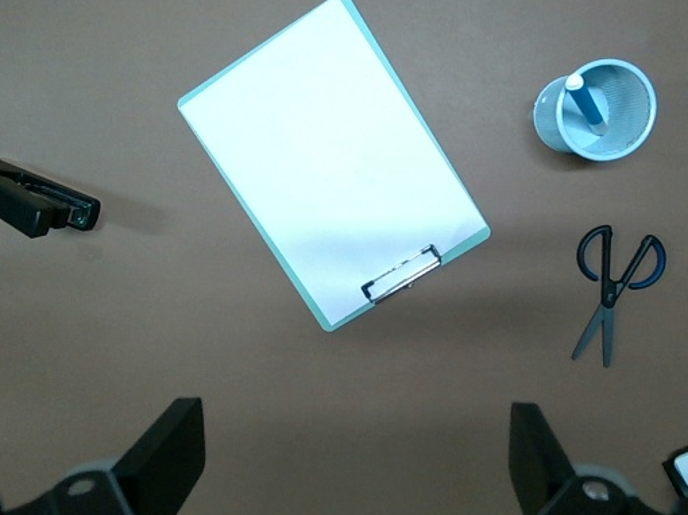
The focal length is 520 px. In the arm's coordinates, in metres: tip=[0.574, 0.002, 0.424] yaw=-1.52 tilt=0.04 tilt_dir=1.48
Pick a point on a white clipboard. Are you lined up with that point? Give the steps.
White clipboard: at (309, 127)
Where the gripper would land: (396, 236)
Error right in the image: about -0.094 m
Error up in the image: about 0.121 m
Image right, in the arm's axes = (cos(yaw), sin(yaw)) = (cos(-1.52), sin(-1.52)) = (0.051, -0.999)
Image up, in the arm's axes = (-sin(yaw), cos(yaw)) = (0.999, 0.051)
Move = error right * image right + error up * image up = -0.094 * (0.051, -0.999) + 0.121 * (0.999, 0.051) = (0.116, 0.100) m
New position = tip + move = (0.574, 0.002) + (0.116, 0.100) = (0.690, 0.102) m
Distance to move = sqrt(0.116^2 + 0.100^2) = 0.153 m
Lined up (within 0.02 m)? 0.153 >= 0.02, so no
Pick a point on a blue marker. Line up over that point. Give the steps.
Blue marker: at (579, 93)
Where the gripper would land: (396, 236)
Error right in the image: about 0.166 m
Error up in the image: about 0.141 m
Image right, in the arm's axes = (cos(yaw), sin(yaw)) = (cos(-1.52), sin(-1.52)) = (0.051, -0.999)
Image up, in the arm's axes = (-sin(yaw), cos(yaw)) = (0.999, 0.051)
Move = error right * image right + error up * image up = 0.166 * (0.051, -0.999) + 0.141 * (0.999, 0.051) = (0.149, -0.159) m
New position = tip + move = (0.574, 0.002) + (0.149, -0.159) = (0.723, -0.157) m
Distance to move = sqrt(0.149^2 + (-0.159)^2) = 0.218 m
Lined up to begin with (within 0.02 m)? 0.218 >= 0.02, so no
